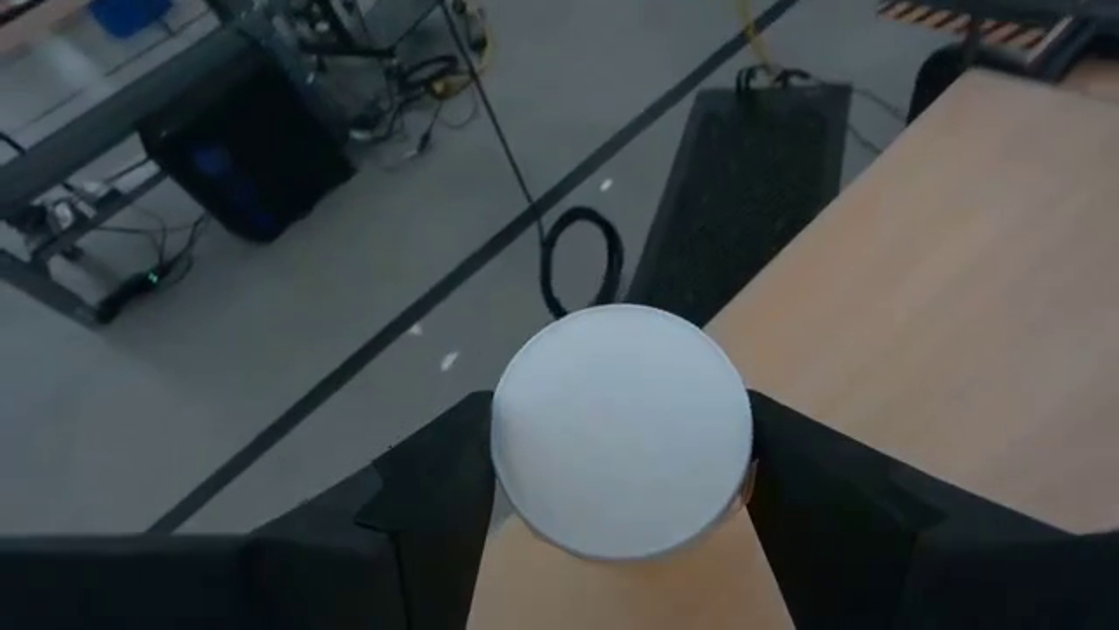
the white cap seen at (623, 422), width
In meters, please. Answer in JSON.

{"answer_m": 0.042}

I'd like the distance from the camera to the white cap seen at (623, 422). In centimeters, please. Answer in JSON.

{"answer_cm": 9.2}

